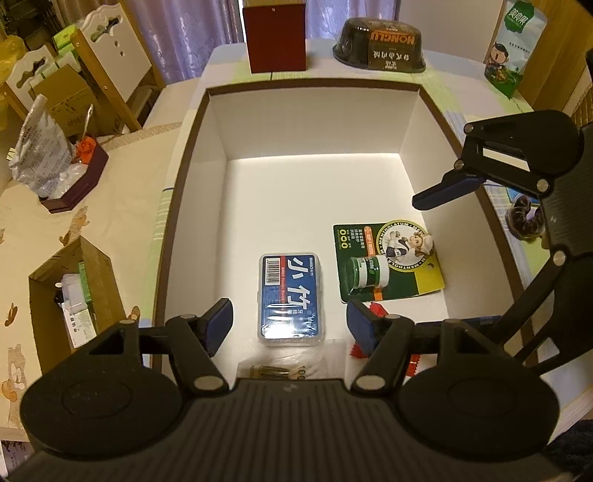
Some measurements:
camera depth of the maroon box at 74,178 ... 0.666 m.
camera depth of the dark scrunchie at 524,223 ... 0.268 m.
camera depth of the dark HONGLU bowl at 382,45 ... 0.427 m.
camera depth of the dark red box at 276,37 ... 0.399 m.
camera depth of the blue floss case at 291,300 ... 0.235 m.
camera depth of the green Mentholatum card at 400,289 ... 0.263 m.
